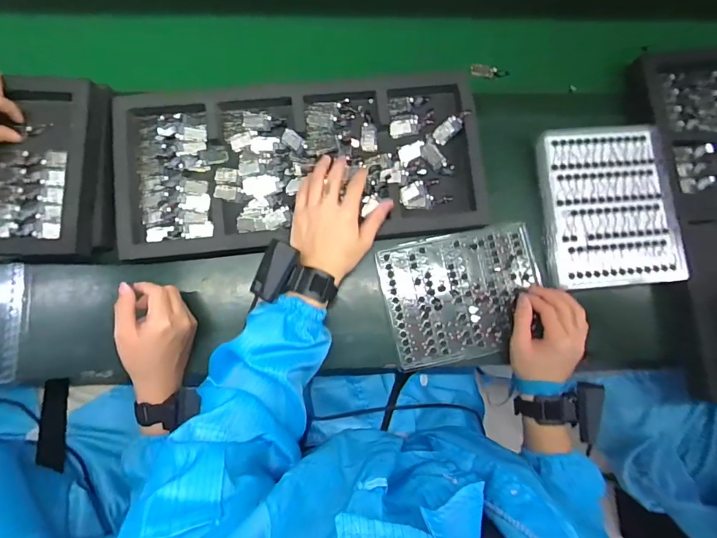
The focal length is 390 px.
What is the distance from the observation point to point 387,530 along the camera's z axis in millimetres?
229

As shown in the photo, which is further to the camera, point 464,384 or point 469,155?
point 464,384

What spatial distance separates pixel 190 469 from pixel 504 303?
0.42m

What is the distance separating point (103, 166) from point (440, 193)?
44.3 cm

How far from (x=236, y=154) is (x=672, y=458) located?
876mm

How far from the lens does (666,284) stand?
1.737 feet

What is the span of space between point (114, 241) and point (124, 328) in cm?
12.4

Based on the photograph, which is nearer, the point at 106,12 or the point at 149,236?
the point at 149,236

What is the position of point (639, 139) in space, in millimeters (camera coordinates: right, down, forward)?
(405, -186, 559)

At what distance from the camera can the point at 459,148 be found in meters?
0.54

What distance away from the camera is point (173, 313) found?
1.490 ft

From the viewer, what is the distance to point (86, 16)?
24.88 inches

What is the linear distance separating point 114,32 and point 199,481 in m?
0.72

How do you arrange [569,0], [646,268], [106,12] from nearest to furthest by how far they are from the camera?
[646,268] < [106,12] < [569,0]

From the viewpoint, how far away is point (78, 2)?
2.043 ft

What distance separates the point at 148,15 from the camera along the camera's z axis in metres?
0.66

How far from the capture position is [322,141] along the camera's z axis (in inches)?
21.30

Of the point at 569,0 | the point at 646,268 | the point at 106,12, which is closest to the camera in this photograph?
the point at 646,268

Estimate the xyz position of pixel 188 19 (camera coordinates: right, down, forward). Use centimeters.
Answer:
(-29.7, -43.5, 67.6)

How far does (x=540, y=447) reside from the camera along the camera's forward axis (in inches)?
19.56

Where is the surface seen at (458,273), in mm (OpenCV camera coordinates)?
(140, 6, 546)

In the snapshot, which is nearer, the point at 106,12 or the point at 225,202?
the point at 225,202
